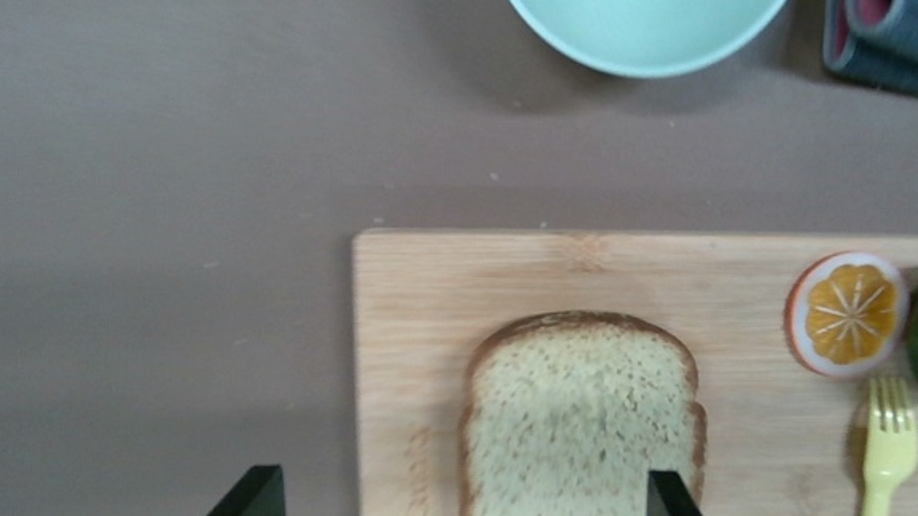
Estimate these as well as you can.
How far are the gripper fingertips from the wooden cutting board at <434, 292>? 11.5 centimeters
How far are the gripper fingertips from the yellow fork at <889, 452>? 22.7 centimeters
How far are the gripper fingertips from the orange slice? 20.4 centimeters
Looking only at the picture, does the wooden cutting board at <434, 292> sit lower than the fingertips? no
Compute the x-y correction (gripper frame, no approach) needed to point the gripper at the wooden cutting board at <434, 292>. left: 2.1 centimeters, up: 3.3 centimeters
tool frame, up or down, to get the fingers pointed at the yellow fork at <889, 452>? down
